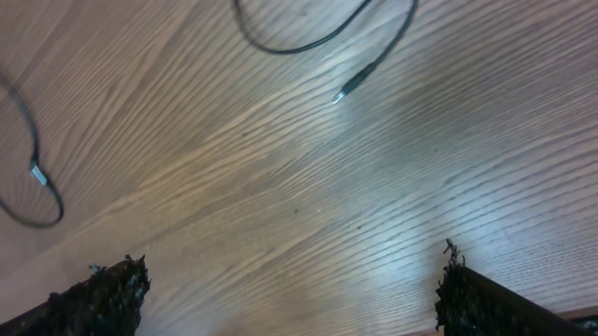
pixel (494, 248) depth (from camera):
31.4 cm
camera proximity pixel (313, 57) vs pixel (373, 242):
pixel (313, 57)
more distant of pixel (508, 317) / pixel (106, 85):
pixel (106, 85)
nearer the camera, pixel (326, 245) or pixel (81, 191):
pixel (326, 245)
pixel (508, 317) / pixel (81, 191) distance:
54.6 cm
